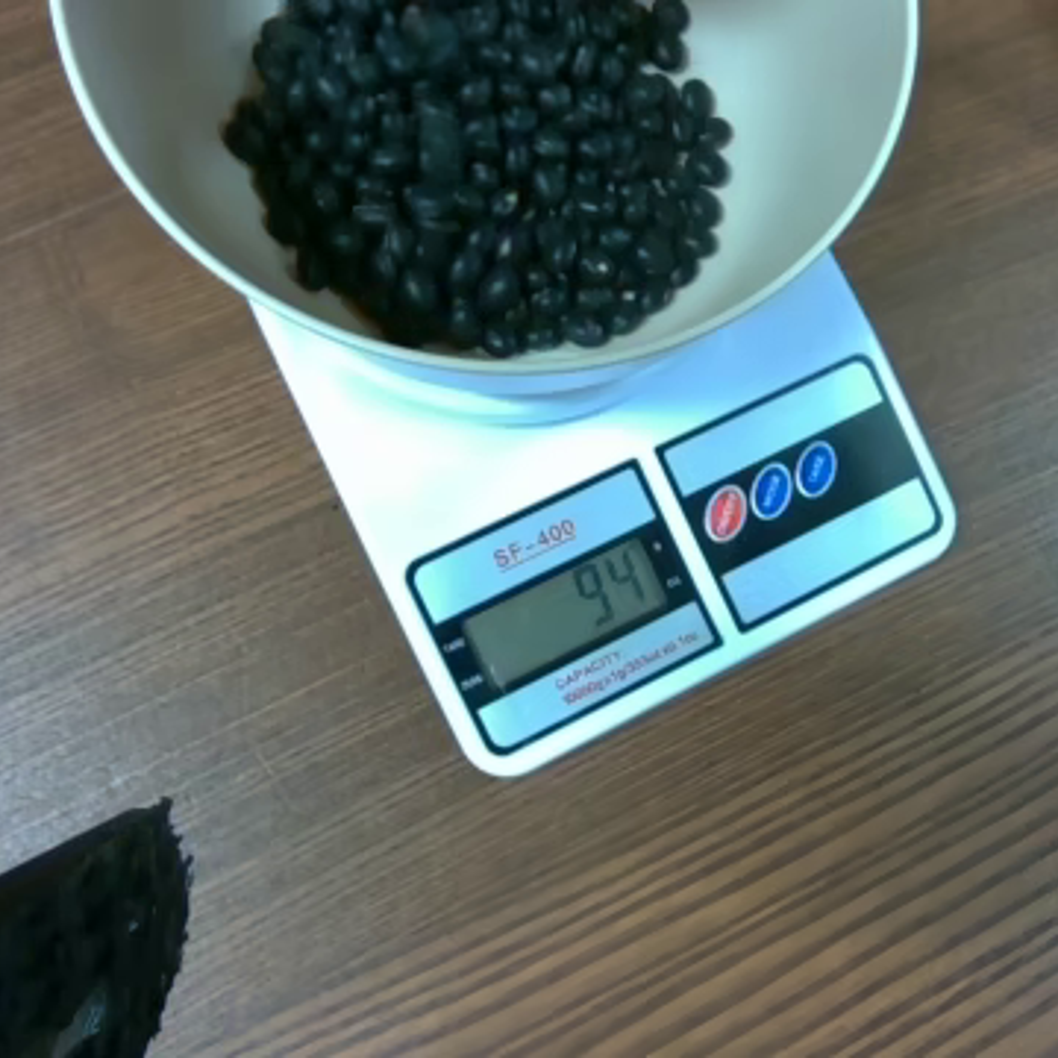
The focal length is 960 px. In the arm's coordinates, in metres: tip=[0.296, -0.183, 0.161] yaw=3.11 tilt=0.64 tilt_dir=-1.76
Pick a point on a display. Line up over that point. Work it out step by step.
Display: pixel (603, 592)
Where the gripper would land: (574, 760)
Offset right in the picture ≈ 0.007 m
Offset up in the picture ≈ 0.045 m
Picture right, in the arm's axes = (cos(yaw), sin(yaw)) = (cos(3.11), sin(3.11)) = (-1.000, 0.032)
Picture up, in the arm's axes = (-sin(yaw), cos(yaw)) = (-0.032, -1.000)
Move = offset right · picture right + offset up · picture up = 0.007 · (-1.000, 0.032) + 0.045 · (-0.032, -1.000) = (-0.008, -0.045) m
New position = tip + move = (0.296, -0.183) + (-0.008, -0.045) = (0.288, -0.228) m
Distance to move = √((-0.008)² + (-0.045)²) = 0.046 m
Lined up to begin with (within 0.02 m)? 0.046 ≥ 0.02, so no
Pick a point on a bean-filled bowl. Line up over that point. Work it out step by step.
Bean-filled bowl: pixel (374, 148)
Where the gripper would land: (574, 760)
Offset right in the picture ≈ -0.053 m
Offset up in the picture ≈ 0.146 m
Picture right, in the arm's axes = (cos(yaw), sin(yaw)) = (cos(3.11), sin(3.11)) = (-1.000, 0.032)
Picture up, in the arm's axes = (-sin(yaw), cos(yaw)) = (-0.032, -1.000)
Move = offset right · picture right + offset up · picture up = -0.053 · (-1.000, 0.032) + 0.146 · (-0.032, -1.000) = (0.048, -0.148) m
New position = tip + move = (0.296, -0.183) + (0.048, -0.148) = (0.344, -0.331) m
Distance to move = √(0.048² + (-0.148)²) = 0.156 m
Lined up to begin with (within 0.02 m)? 0.156 ≥ 0.02, so no
